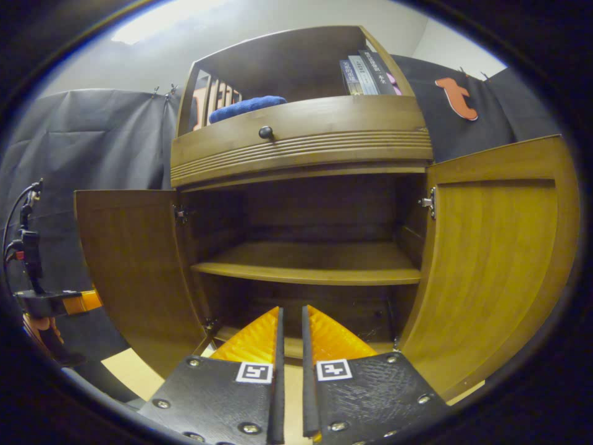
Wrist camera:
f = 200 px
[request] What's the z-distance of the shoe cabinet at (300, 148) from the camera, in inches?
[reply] About 11.8 inches from the camera.
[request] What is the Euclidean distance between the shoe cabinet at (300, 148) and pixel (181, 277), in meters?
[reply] 0.421 meters
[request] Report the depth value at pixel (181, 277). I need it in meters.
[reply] Its depth is about 0.412 meters.
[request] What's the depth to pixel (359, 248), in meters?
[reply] It's roughly 0.533 meters from the lens.
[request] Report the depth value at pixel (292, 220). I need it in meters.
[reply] 0.669 meters or so.
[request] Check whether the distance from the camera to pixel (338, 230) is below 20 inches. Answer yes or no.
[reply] No
